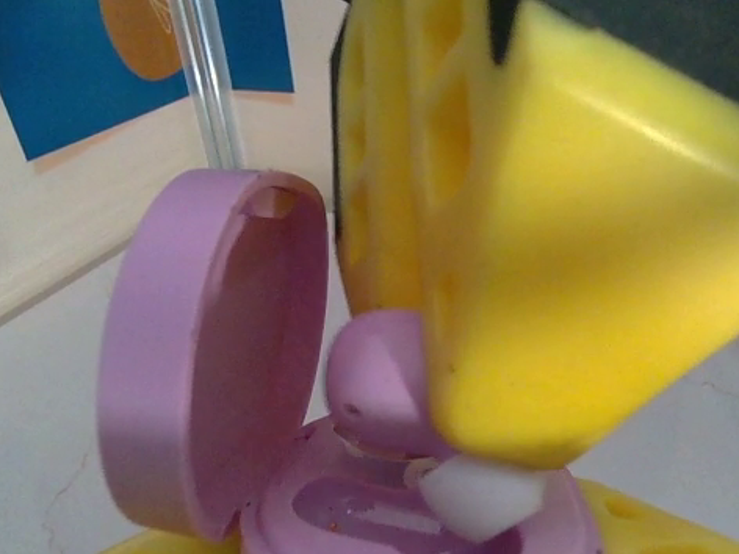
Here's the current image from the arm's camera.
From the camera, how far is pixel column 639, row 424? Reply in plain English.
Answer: It's about 0.420 metres away.
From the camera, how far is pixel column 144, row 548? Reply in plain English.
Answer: It's about 0.069 metres away.
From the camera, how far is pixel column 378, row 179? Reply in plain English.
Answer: It's about 0.081 metres away.
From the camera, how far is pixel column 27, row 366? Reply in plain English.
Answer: It's about 0.553 metres away.
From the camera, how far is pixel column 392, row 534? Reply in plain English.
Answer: It's about 0.059 metres away.
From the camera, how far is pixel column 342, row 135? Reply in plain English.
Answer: It's about 0.100 metres away.
